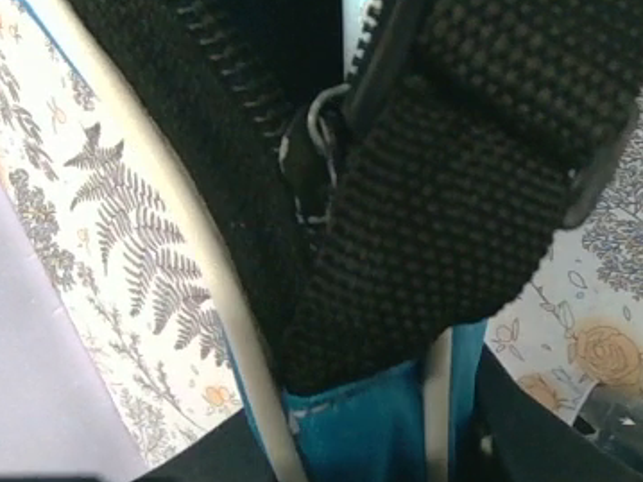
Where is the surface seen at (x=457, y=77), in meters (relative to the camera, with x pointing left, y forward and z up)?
(-0.013, 0.070, 0.015)

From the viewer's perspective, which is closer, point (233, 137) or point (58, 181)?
point (233, 137)

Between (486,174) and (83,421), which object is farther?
(83,421)

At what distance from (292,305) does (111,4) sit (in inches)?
1.34

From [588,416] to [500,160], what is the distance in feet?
0.680

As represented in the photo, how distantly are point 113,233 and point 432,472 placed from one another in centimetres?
39.4

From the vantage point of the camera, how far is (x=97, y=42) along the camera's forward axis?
7.6 centimetres

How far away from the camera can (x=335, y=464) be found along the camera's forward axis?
3.25 inches

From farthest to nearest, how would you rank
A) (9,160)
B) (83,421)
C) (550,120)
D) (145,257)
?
(83,421)
(9,160)
(145,257)
(550,120)

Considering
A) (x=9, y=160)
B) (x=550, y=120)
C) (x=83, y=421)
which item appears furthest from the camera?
(x=83, y=421)

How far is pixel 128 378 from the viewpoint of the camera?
1.675 ft

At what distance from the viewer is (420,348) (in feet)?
0.259

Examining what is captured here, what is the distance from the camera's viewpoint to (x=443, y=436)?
0.285 ft

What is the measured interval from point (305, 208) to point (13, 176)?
1.518 ft

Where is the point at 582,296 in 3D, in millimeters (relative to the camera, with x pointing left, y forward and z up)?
(-100, 286, -21)

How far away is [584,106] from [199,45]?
1.51 inches

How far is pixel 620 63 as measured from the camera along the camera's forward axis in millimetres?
69

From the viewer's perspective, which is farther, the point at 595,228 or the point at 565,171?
the point at 595,228

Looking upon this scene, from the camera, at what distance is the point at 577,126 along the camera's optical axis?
7.0 cm

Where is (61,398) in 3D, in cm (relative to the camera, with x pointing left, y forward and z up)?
(17.1, 53.8, -10.5)

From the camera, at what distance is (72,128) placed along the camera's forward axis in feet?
1.458

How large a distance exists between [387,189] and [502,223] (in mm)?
12

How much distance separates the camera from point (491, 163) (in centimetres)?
7.3
